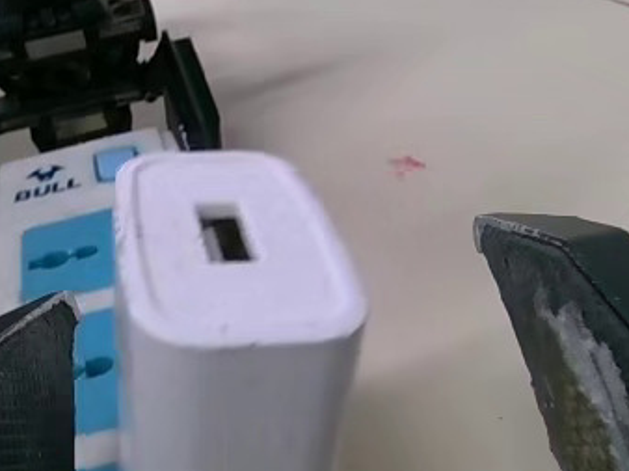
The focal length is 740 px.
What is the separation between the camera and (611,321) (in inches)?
2.83

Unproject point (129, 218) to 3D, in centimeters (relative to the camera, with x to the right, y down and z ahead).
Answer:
(-2.1, -0.2, 8.3)

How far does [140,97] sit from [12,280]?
0.326ft

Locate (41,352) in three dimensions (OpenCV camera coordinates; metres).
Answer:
(-0.033, 0.014, 0.086)

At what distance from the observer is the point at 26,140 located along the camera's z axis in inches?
9.44

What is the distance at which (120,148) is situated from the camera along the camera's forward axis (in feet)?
0.65

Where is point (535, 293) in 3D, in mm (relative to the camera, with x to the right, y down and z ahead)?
(24, 7, 88)

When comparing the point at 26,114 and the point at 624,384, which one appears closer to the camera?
the point at 624,384

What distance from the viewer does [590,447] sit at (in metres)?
0.08

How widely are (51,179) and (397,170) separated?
105 mm

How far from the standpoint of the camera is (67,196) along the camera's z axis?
0.17m

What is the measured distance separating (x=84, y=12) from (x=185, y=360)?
16.7cm

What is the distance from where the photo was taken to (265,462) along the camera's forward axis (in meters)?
0.07

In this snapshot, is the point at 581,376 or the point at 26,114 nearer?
the point at 581,376

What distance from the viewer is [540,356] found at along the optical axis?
89mm

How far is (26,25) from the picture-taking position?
0.658ft

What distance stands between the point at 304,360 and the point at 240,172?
34mm

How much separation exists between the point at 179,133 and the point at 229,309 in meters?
0.15

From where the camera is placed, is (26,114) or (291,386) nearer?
(291,386)

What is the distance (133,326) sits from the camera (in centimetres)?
6.8

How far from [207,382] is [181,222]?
0.076 feet
